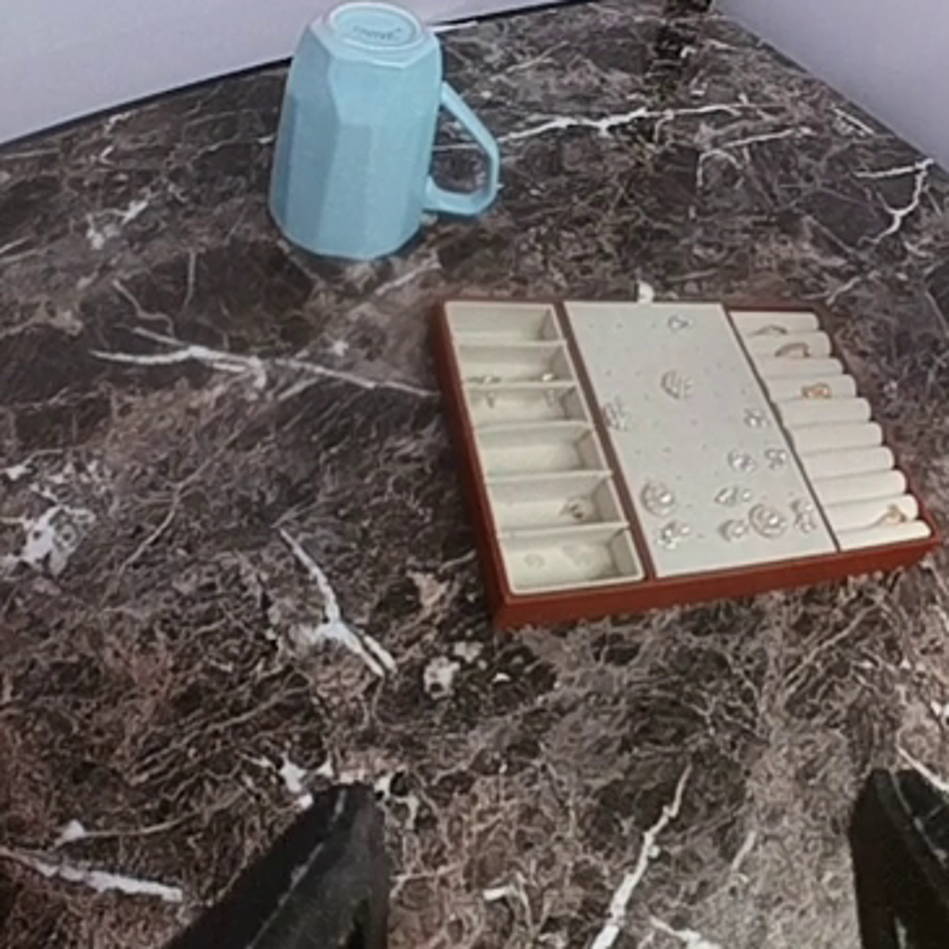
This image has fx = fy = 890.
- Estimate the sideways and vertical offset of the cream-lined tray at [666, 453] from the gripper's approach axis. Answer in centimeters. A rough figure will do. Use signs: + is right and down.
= 2, 11
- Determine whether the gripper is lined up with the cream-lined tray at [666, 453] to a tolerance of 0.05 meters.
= No.
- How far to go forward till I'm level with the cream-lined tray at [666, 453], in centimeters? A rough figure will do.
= 27
